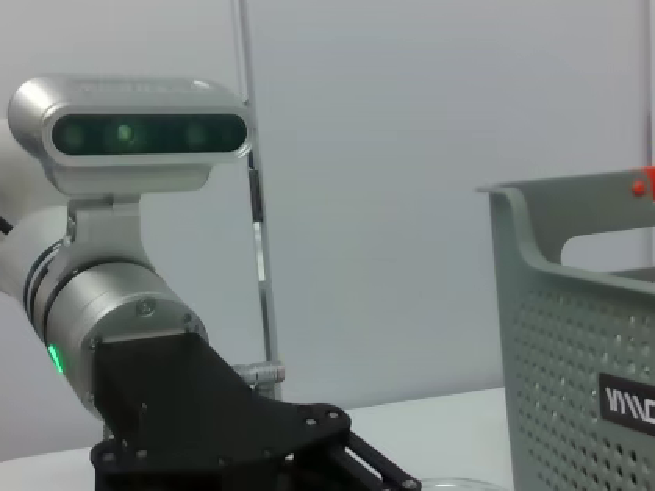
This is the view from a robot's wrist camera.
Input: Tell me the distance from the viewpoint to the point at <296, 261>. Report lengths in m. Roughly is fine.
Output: Close to 0.80 metres.
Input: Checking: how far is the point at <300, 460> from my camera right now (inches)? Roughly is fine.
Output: The depth is 13 inches.
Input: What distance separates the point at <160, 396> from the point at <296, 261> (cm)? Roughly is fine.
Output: ~46 centimetres
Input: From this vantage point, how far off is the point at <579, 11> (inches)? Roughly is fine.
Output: 32 inches.
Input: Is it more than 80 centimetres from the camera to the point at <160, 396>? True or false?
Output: false
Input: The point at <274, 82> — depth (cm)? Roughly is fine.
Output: About 78 centimetres from the camera.
